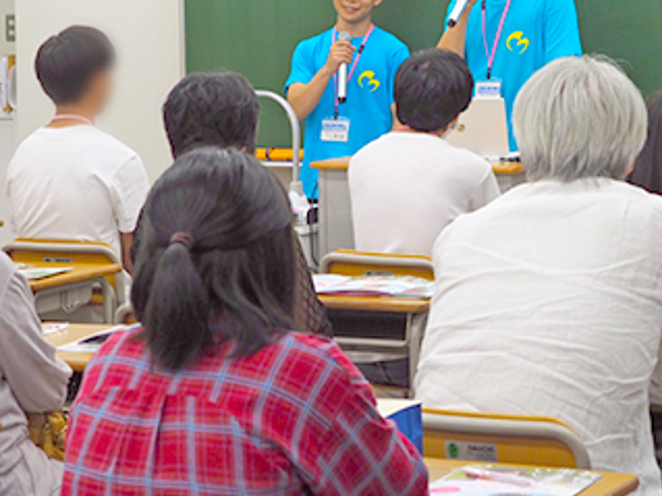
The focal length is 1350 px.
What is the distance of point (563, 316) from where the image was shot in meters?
2.41

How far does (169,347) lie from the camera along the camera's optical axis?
1.81 m

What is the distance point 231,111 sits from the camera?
3.69m

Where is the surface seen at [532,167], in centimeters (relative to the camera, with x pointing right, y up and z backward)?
(40, 16, -268)

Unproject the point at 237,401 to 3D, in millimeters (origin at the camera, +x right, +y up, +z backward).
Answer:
(-121, -198, -1772)

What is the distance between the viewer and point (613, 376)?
2.39 metres

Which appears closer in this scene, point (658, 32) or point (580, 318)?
point (580, 318)

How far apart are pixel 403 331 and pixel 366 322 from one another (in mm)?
109

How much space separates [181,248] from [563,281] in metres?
0.89

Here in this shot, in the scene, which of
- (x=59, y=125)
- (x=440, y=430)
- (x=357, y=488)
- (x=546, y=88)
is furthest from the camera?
(x=59, y=125)

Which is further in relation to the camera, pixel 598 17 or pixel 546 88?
pixel 598 17

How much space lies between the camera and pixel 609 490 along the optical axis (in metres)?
2.05

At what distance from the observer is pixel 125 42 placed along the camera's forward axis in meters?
6.67

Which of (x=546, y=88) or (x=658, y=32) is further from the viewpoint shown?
(x=658, y=32)

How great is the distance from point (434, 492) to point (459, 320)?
496 millimetres

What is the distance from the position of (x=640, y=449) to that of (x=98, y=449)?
1.08 meters

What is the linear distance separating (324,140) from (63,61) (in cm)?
190

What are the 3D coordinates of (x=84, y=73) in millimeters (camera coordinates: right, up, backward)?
(-798, 564, -4370)

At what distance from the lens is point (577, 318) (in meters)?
2.40

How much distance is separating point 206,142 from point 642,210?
1594mm

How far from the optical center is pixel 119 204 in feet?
14.7

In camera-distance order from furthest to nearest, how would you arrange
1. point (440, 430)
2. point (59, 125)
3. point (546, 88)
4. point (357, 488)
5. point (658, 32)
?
1. point (658, 32)
2. point (59, 125)
3. point (546, 88)
4. point (440, 430)
5. point (357, 488)

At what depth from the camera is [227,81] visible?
3.71 m
